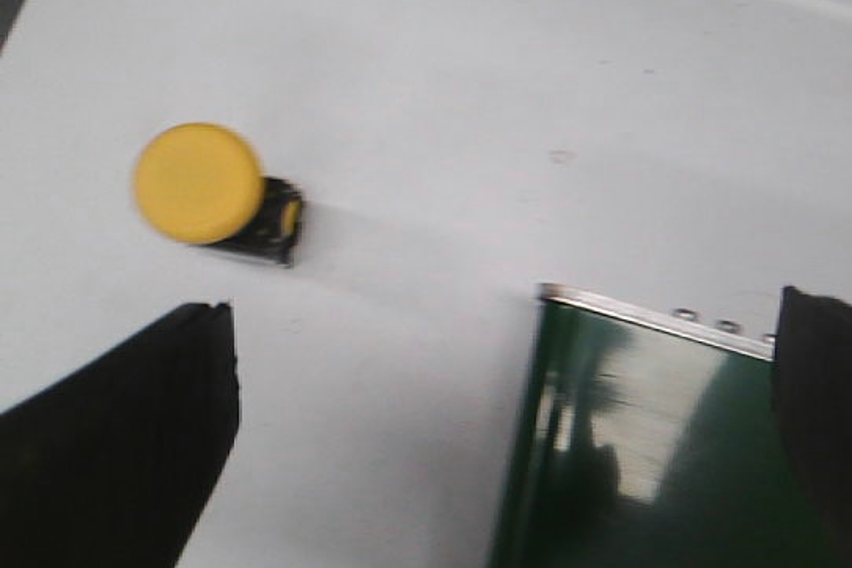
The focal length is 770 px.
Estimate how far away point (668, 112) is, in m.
0.326
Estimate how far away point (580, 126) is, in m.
0.322
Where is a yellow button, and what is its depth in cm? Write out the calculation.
Position in the image: (197, 177)
Edges: (134, 183), (263, 183)
Apparent span = 263 - 134 = 129 px
Physical span ≈ 3.7 cm
Depth = focal length * physical span / apparent span = 770 * 3.7 / 129 = 22.1 cm
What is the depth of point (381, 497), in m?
0.278
